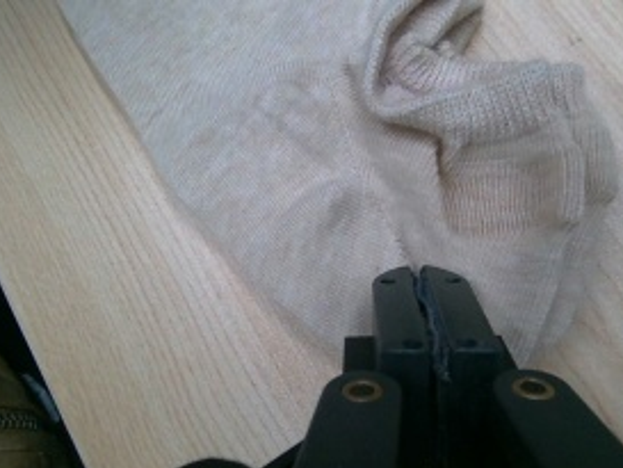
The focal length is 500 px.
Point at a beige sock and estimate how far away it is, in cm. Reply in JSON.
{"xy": [361, 154], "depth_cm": 12.4}
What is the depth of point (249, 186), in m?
0.128
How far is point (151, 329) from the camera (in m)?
0.126
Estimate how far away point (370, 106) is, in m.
0.122
